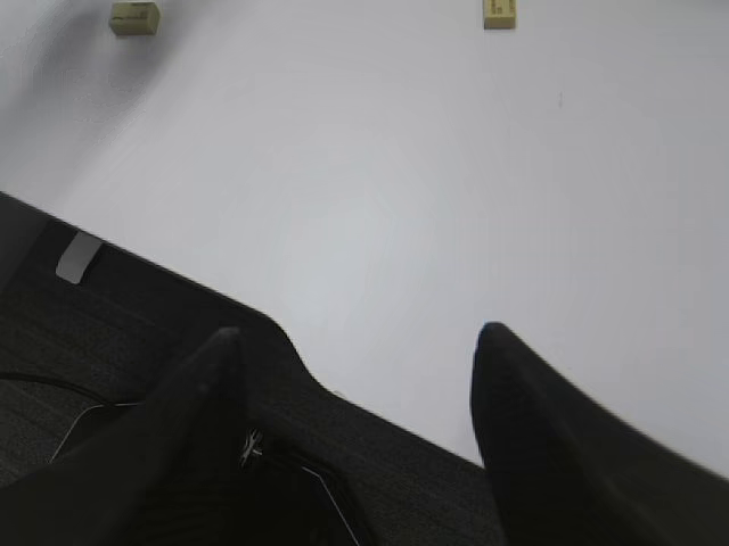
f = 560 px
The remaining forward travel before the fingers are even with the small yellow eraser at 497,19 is 32.1 cm.
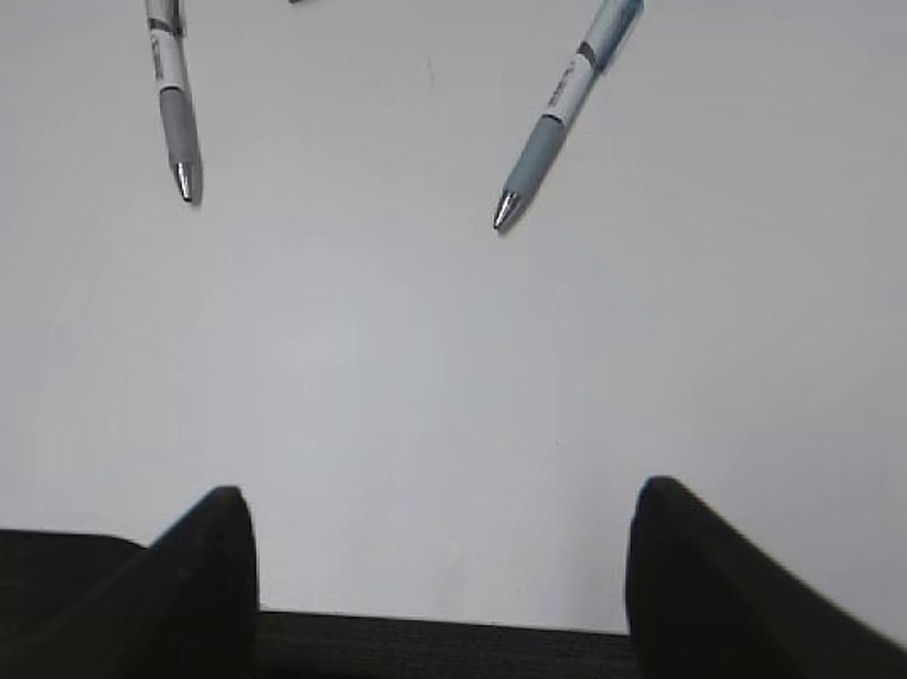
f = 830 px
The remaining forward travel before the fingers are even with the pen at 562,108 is 26.5 cm.
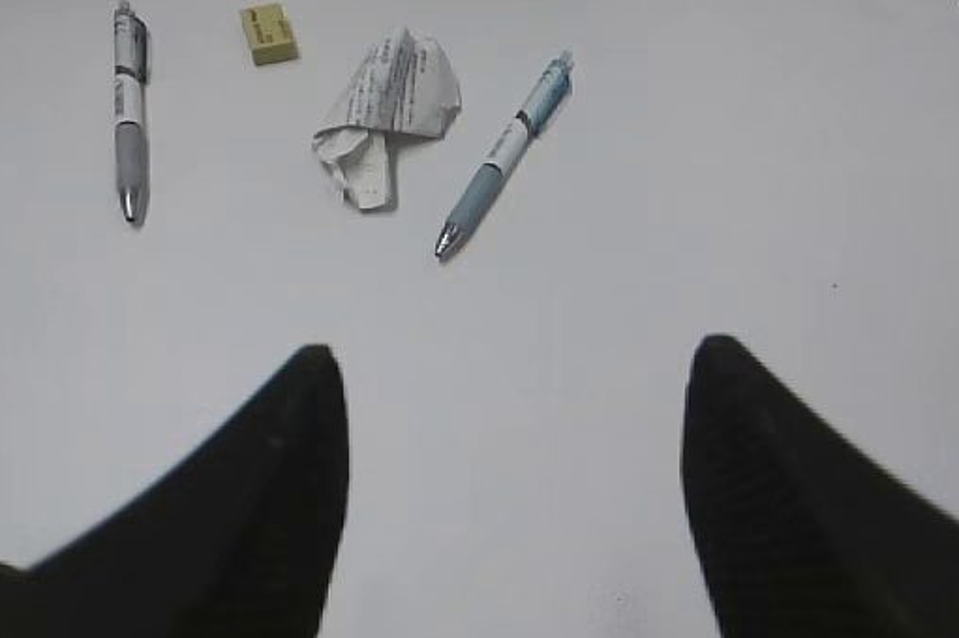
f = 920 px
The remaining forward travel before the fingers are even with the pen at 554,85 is 35.1 cm.
